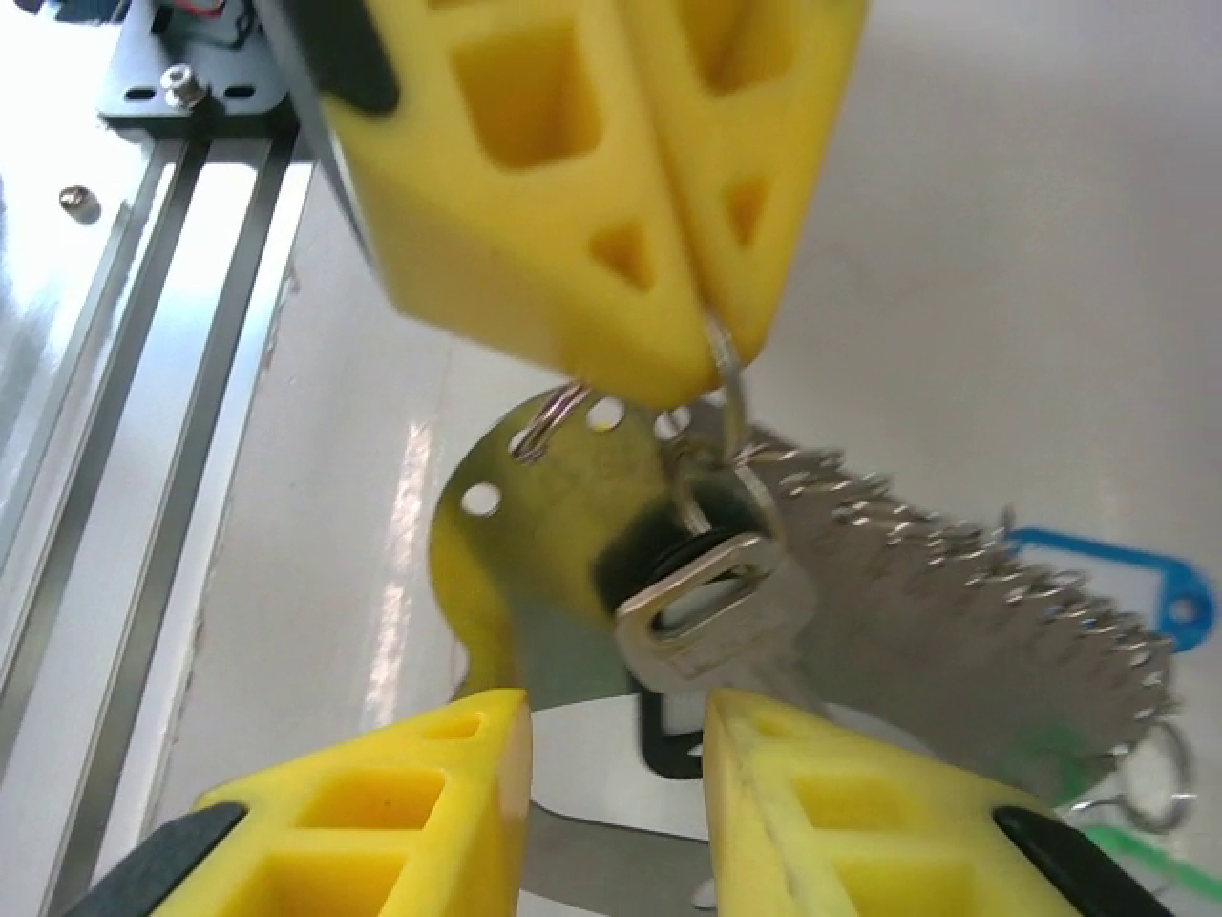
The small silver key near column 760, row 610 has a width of 2.5 centimeters.
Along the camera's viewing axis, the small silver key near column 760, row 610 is 9.7 centimeters out.
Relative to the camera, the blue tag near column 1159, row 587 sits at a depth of 17.0 centimeters.
